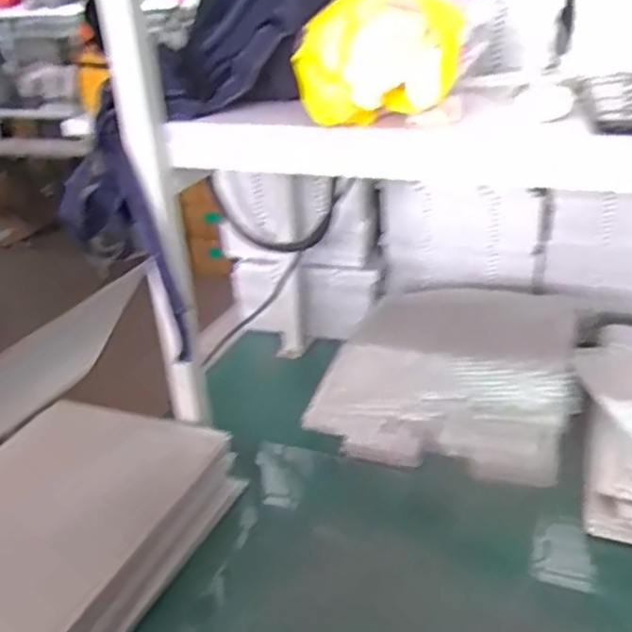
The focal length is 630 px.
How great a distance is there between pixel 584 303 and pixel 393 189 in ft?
1.20

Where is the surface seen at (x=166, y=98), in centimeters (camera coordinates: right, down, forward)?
(-15.4, -22.3, 65.5)

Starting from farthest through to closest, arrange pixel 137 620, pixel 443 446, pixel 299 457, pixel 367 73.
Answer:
pixel 299 457
pixel 443 446
pixel 137 620
pixel 367 73

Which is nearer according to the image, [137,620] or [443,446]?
[137,620]

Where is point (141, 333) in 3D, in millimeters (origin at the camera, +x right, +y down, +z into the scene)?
(-246, 25, 896)

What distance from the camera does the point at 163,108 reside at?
657 mm

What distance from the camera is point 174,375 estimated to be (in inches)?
30.82

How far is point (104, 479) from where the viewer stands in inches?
29.71

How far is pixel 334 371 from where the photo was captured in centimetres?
82.6

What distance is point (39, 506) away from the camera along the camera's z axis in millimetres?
747

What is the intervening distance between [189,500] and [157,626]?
0.14 meters

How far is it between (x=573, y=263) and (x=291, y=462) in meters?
0.68

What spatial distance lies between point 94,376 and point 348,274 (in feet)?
1.46

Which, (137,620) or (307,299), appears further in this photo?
(307,299)

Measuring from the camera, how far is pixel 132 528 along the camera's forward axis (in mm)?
710

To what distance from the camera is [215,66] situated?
71.1 cm

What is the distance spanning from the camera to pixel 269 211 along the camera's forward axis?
1051 mm

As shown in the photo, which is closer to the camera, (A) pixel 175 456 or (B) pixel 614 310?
(A) pixel 175 456

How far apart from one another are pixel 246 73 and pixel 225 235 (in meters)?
0.44

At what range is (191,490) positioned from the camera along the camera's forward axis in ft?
2.38

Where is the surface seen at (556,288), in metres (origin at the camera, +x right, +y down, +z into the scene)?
(0.396, -0.046, 1.054)

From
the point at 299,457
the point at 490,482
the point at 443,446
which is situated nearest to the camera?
the point at 443,446

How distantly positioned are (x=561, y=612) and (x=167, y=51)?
910mm
